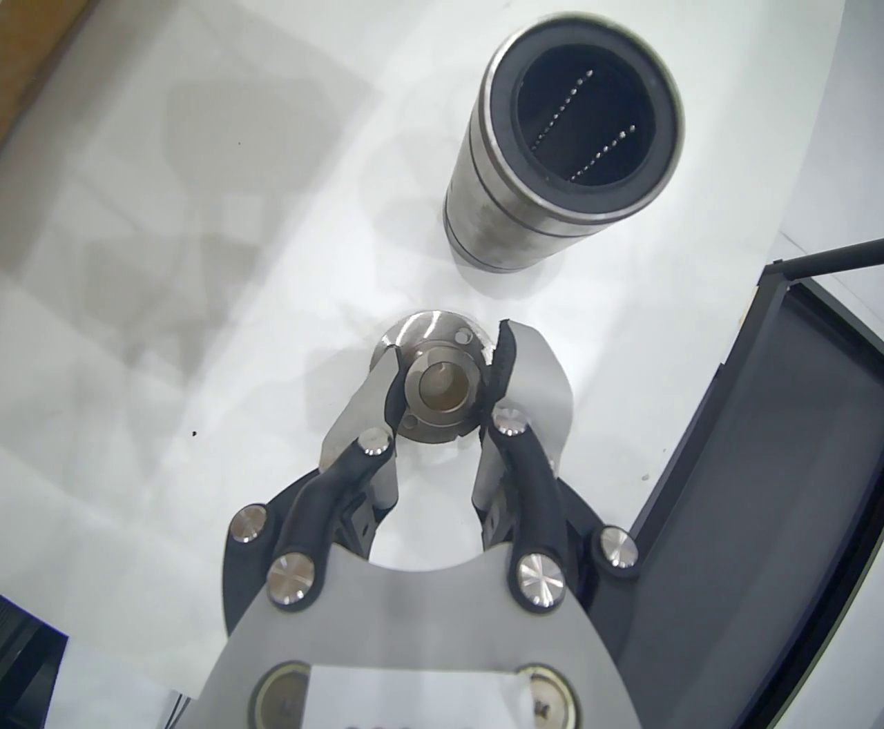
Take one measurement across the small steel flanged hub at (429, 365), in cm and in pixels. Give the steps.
Physical span ≈ 5.1 cm
Edges: (415, 440), (441, 310)
Apparent span = √((441 - 415)² + (440 - 310)²) = 133 px
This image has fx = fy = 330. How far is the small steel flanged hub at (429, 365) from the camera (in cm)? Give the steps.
Depth = focal length × physical span / apparent span = 330 × 5.1 / 133 = 12.7 cm
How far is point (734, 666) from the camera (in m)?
0.380
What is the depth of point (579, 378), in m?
0.149
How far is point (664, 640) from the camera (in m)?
0.379
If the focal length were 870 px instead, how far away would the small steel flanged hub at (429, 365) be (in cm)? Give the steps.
Depth = focal length × physical span / apparent span = 870 × 5.1 / 133 = 33.4 cm
